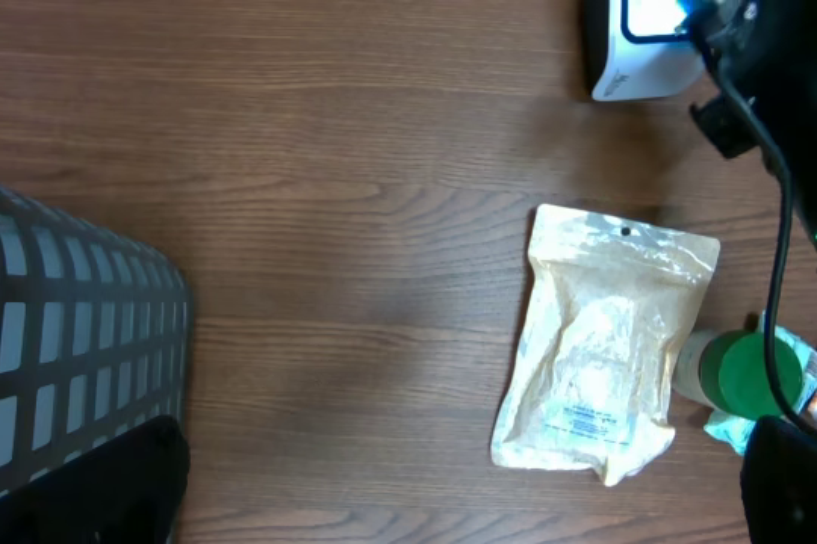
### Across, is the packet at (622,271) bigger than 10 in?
no

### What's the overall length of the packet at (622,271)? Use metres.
0.217 m

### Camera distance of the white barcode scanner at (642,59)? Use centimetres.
39.1 cm

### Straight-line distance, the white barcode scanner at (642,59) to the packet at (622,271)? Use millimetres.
172 mm

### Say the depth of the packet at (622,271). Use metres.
0.419 m

